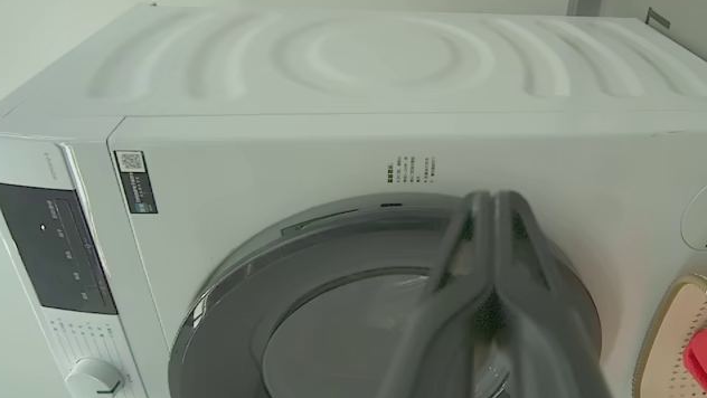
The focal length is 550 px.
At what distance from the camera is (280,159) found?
0.443m

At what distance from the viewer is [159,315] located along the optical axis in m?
0.516

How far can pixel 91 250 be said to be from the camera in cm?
48.7

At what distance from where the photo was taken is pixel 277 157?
0.442m

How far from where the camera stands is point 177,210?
461 millimetres

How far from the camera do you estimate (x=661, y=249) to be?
47.3cm

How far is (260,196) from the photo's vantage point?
45.7 centimetres

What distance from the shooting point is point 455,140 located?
0.430m

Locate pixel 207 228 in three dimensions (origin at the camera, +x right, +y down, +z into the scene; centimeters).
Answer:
(-11.2, 2.4, 46.8)

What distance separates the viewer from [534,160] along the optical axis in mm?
434

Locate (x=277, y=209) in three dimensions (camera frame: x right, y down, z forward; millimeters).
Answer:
(-59, 9, 463)
